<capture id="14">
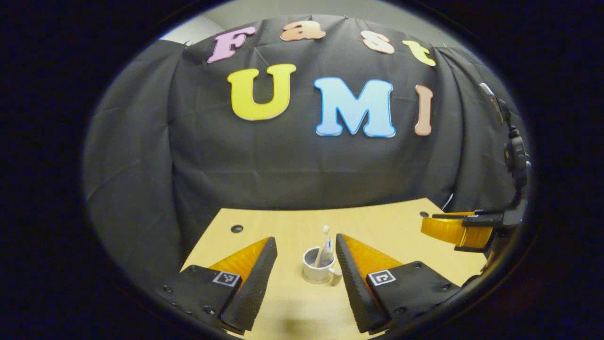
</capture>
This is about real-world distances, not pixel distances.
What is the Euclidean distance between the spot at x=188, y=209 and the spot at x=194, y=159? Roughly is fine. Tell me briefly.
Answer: My estimate is 0.37 m.
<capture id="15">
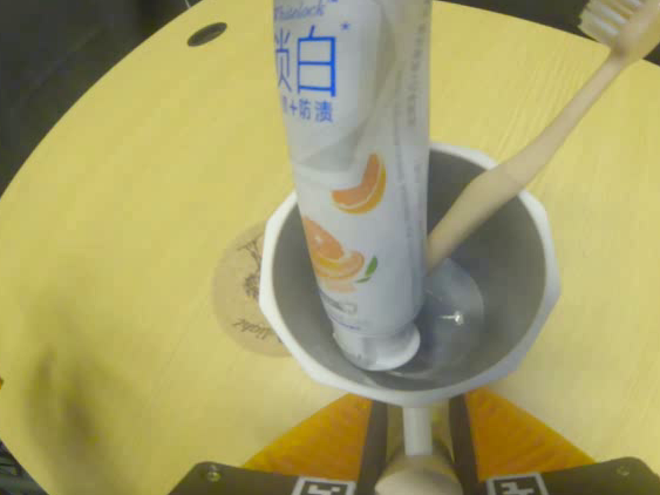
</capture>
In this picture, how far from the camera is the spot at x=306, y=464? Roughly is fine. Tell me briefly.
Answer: Close to 0.09 m.
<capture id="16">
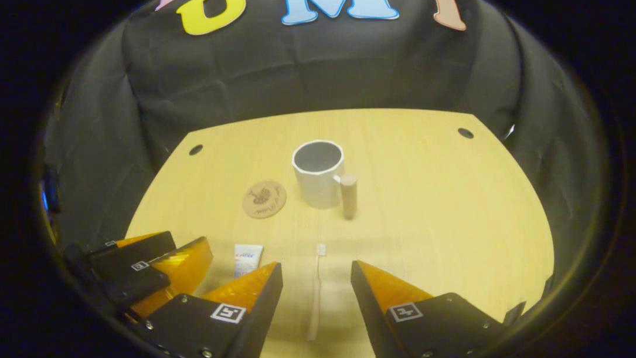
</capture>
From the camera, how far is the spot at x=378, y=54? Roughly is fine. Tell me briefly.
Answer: That's 0.43 m.
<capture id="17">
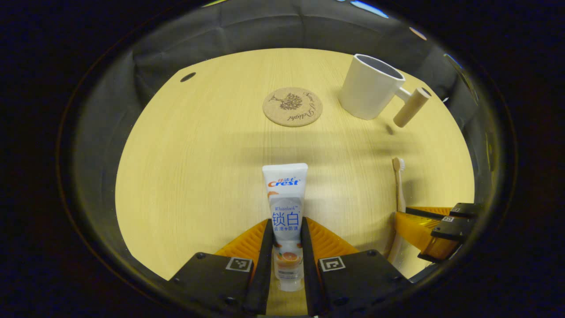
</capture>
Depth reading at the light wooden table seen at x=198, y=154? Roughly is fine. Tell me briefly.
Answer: Approximately 0.20 m.
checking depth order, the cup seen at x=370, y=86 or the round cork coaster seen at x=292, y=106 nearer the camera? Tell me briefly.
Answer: Closer: the cup
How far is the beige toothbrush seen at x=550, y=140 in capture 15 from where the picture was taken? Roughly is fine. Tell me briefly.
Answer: 0.08 m from the camera.
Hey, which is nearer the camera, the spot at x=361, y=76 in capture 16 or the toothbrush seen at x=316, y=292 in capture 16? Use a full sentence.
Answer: The toothbrush seen at x=316, y=292 in capture 16 is the nearer one.
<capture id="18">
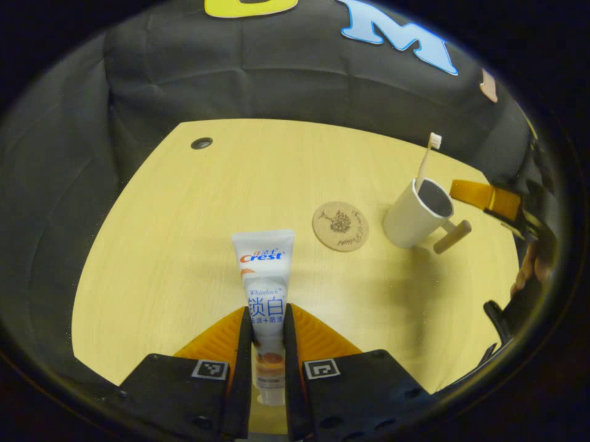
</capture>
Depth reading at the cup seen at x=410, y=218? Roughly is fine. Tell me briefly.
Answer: Looks like 0.27 m.
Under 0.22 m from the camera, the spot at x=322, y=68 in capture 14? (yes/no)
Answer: No.
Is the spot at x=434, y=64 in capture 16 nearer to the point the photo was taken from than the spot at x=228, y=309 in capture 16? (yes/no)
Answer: No.
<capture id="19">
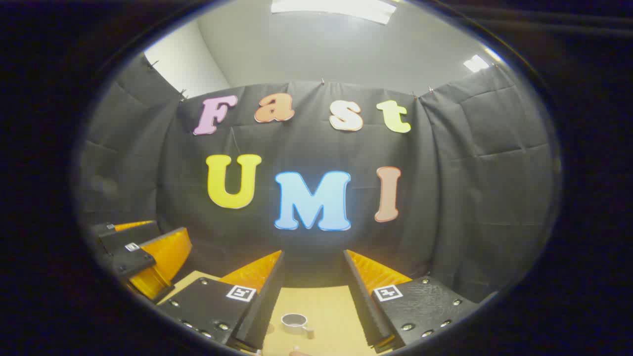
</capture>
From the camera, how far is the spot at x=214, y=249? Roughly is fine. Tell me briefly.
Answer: 0.64 m from the camera.
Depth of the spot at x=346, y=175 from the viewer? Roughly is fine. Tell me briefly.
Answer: It's roughly 0.76 m from the lens.
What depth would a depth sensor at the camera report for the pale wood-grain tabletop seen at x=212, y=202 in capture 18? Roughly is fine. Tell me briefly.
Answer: It's 0.34 m away.
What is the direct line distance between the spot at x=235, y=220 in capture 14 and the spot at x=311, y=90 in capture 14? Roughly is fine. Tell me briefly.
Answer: Estimated: 0.64 m.
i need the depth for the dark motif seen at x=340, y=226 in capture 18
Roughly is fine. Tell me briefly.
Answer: About 0.34 m from the camera.
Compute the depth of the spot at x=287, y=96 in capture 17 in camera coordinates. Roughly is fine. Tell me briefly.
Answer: 0.24 m.
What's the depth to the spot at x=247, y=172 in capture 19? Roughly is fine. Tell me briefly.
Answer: Depth: 0.75 m.
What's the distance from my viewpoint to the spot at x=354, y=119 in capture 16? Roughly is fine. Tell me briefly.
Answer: The depth is 0.54 m.
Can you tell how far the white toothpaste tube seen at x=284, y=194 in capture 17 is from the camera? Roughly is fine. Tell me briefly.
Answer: That's 0.12 m.
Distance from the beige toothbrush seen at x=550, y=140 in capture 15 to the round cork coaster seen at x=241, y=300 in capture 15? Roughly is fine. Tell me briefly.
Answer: 0.21 m or so.
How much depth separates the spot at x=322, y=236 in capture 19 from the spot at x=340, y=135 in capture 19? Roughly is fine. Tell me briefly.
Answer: By about 0.15 m.
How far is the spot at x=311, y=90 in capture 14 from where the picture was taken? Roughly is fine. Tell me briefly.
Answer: That's 0.49 m.
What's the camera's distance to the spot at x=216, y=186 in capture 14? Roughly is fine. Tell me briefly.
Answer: About 0.66 m.
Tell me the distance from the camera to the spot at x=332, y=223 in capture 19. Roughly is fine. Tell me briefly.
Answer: Around 0.71 m.
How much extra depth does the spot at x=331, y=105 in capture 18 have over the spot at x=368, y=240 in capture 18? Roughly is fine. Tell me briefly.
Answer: 0.16 m more distance.
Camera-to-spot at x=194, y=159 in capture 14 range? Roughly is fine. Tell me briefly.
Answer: Approximately 0.62 m.
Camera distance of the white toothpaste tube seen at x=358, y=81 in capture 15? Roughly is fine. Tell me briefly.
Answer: I'd estimate 0.06 m.
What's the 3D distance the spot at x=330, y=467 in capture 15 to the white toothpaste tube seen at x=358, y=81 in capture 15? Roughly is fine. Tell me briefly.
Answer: Approximately 0.10 m.
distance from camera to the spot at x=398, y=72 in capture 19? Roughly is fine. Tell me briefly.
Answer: About 1.60 m.
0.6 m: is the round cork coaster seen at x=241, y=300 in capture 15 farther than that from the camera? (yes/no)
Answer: No.
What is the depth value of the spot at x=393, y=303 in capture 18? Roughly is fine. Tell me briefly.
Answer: 0.27 m, roughly.
